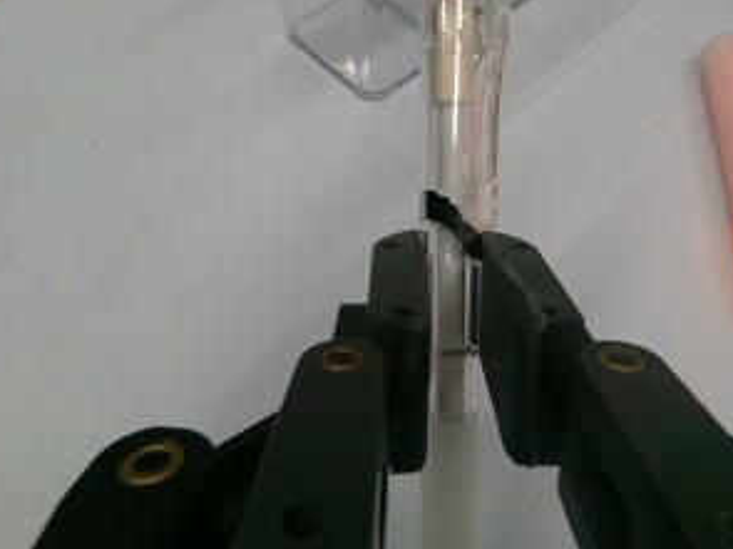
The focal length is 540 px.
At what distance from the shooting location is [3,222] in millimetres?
199

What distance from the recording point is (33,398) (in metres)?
0.168

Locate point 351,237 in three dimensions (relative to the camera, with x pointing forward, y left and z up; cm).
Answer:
(18.3, 0.4, 1.3)

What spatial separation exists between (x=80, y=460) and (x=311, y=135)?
130 mm

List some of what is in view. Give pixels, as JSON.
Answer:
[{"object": "clear-barrelled pen", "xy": [453, 172]}]

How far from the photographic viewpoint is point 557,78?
20.8cm

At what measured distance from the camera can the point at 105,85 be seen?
0.227m

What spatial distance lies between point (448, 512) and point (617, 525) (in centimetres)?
4.3

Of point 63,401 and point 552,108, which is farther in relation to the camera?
point 552,108

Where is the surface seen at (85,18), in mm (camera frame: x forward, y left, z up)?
(247, 124, 114)

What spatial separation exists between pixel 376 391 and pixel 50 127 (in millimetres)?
207

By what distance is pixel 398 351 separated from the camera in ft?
0.265

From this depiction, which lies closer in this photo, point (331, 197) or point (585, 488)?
point (585, 488)

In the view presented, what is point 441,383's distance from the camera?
0.100 metres

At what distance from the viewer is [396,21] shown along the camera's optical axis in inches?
7.63

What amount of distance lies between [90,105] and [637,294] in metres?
0.217

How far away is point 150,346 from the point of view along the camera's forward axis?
17.2 centimetres

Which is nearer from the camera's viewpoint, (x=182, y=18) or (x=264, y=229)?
(x=264, y=229)
